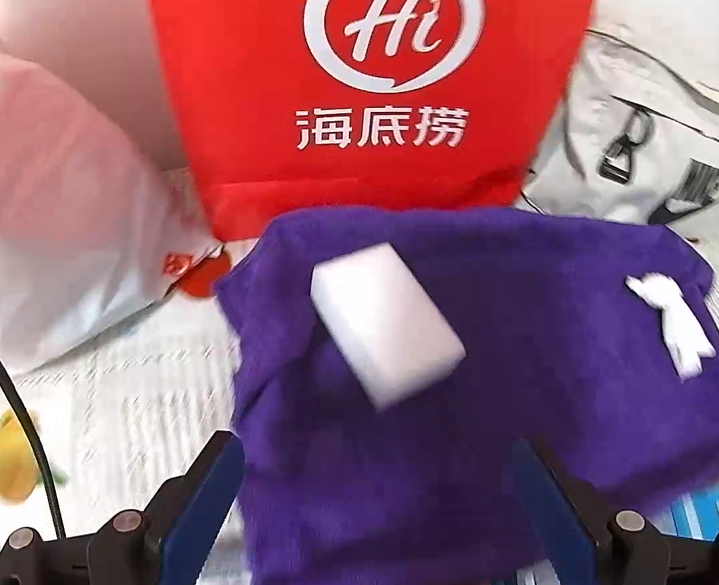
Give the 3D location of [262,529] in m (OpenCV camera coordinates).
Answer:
(-0.040, 0.093, 0.139)

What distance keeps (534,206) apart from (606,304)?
4.11 inches

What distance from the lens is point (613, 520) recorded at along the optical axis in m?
0.063

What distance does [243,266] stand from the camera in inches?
9.95

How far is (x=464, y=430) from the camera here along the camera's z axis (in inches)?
8.25

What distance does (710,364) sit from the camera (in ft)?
0.751

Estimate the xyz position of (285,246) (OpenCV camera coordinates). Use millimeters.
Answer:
(-43, -27, 233)

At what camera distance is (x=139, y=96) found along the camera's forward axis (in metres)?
0.278

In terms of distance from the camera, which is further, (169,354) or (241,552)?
(169,354)

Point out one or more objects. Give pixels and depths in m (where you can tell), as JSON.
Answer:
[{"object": "purple towel", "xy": [452, 373]}, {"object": "crumpled white tissue", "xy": [675, 323], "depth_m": 0.251}, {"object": "red paper bag", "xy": [385, 66], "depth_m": 0.184}, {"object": "white sponge block", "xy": [385, 326], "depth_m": 0.206}]

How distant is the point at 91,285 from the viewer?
188 mm

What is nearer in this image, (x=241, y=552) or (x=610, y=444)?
(x=241, y=552)

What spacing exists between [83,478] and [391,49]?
11.15 inches

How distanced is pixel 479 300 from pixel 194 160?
0.198m

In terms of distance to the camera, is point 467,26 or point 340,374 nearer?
point 467,26

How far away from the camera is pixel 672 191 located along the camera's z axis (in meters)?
0.266

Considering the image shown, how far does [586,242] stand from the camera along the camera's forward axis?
282mm

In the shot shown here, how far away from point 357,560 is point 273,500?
44 millimetres
